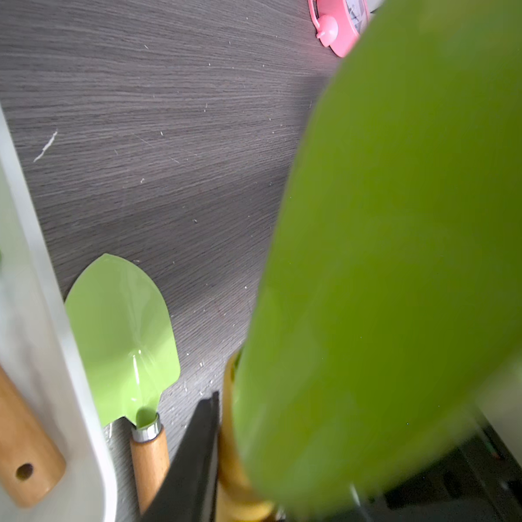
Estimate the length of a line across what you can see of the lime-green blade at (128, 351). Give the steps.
True size ~ 10.1 cm
Opposite edges: (100, 257), (149, 416)
Size in the image = sqrt((149 - 100)**2 + (416 - 257)**2) = 166 px
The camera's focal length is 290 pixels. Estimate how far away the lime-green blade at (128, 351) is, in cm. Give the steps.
Depth = focal length * true size / size in the image = 290 * 10.1 / 166 = 17.6 cm
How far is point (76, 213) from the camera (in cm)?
18.1
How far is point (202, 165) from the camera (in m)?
0.257
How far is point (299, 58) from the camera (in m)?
0.391
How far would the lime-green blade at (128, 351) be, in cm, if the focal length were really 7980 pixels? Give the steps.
Depth = focal length * true size / size in the image = 7980 * 10.1 / 166 = 485.5 cm
